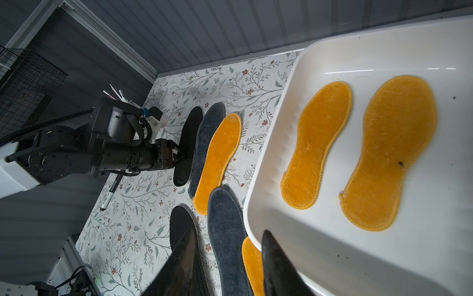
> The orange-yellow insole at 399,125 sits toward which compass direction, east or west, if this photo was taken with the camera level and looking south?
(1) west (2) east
(1)
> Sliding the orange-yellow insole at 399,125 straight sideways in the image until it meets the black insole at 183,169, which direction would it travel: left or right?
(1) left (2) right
(1)
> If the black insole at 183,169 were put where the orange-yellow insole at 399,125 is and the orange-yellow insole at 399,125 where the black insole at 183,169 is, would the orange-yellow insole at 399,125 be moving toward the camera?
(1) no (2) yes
(1)
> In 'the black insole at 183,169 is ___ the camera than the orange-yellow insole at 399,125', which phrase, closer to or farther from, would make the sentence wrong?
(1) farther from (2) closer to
(2)
